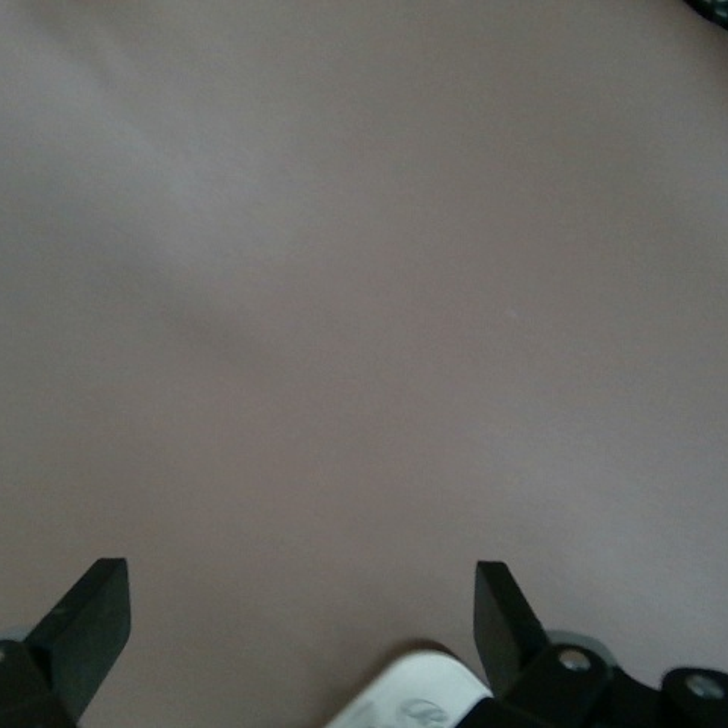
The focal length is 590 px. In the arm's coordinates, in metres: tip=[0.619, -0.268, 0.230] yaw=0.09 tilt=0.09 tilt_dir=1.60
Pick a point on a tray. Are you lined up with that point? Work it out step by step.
Tray: pixel (413, 693)
Spot straight below the gripper: (323, 461)
Gap right in the image ≈ 0.059 m
Gap up in the image ≈ -0.161 m
Image right, in the arm's axes = (cos(yaw), sin(yaw)) = (cos(0.09), sin(0.09)) = (0.996, 0.090)
Image up, in the arm's axes = (-sin(yaw), cos(yaw)) = (-0.090, 0.996)
Move = gap right · image right + gap up · image up = 0.059 · (0.996, 0.090) + (-0.161) · (-0.090, 0.996) = (0.073, -0.155) m
Target = tip + move = (0.619, -0.268) + (0.073, -0.155) = (0.692, -0.423) m
Distance to move = √(0.073² + (-0.155)²) = 0.171 m
Lined up (within 0.02 m)? 0.171 ≥ 0.02, so no
